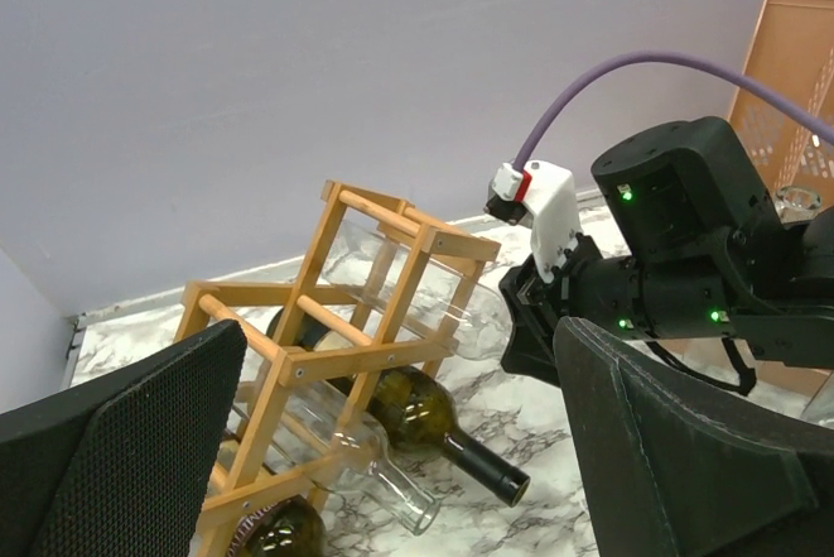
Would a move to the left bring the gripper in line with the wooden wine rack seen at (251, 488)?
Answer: yep
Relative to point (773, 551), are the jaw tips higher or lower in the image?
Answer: higher
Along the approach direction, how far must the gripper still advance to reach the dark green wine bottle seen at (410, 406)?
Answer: 5.1 inches
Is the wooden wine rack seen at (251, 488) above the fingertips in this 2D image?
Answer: nope
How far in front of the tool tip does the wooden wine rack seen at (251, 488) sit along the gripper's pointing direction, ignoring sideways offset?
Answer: 1.7 inches
